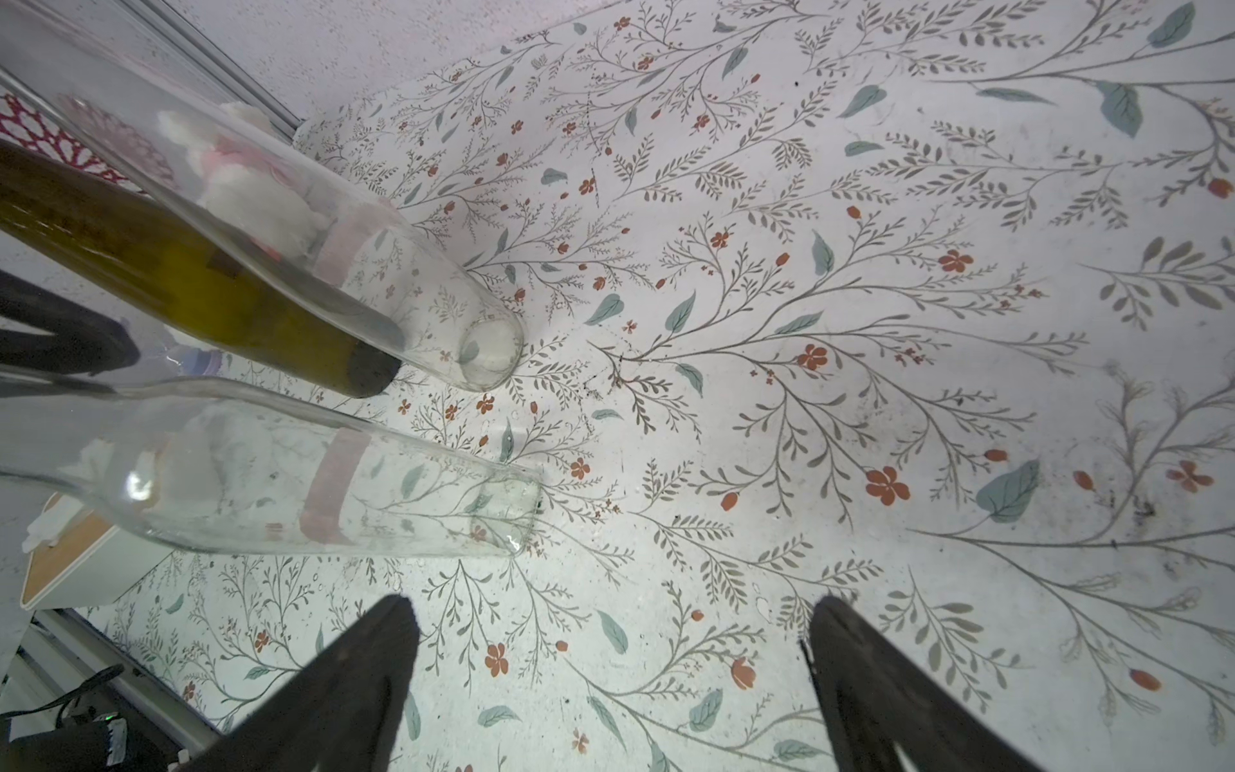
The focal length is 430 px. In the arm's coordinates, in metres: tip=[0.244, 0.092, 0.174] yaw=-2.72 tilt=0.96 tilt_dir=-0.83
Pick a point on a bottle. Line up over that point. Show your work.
Bottle: at (105, 231)
Where the gripper would land: (742, 604)
Gap right in the image ≈ -0.310 m
Gap up in the image ≈ 0.181 m
Image right, in the arm's axes = (cos(yaw), sin(yaw)) = (cos(-2.72), sin(-2.72)) = (-0.912, -0.409)
Image up, in the arm's axes = (-sin(yaw), cos(yaw)) = (0.409, -0.912)
Move = gap right × image right + gap up × image up = -0.310 × (-0.912, -0.409) + 0.181 × (0.409, -0.912) = (0.357, -0.038) m
Goal = tip + move = (0.244, 0.092) + (0.357, -0.038) = (0.601, 0.054) m
Distance to move = √(0.357² + (-0.038)²) = 0.359 m
Already lined up (within 0.02 m)? 0.359 ≥ 0.02, so no
